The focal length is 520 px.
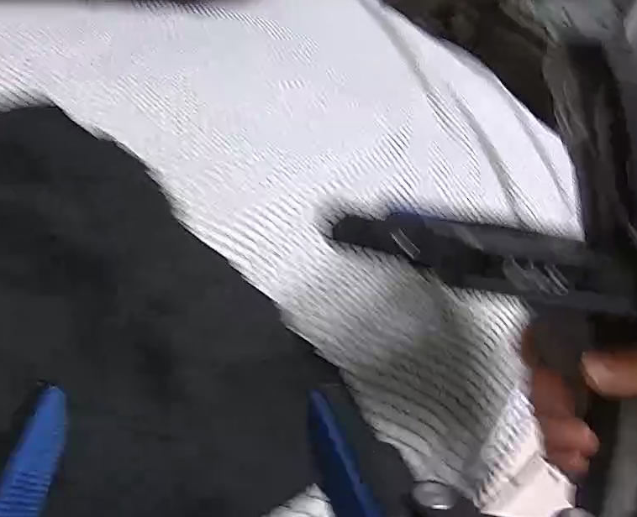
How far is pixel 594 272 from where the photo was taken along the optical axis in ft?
0.58

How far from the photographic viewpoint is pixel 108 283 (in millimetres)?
303

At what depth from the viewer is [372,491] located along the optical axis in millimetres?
87

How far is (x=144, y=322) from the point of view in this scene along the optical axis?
0.969 ft

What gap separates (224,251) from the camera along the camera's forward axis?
369 millimetres

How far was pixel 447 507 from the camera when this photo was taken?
0.08 meters

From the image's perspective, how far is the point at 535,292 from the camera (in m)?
0.18
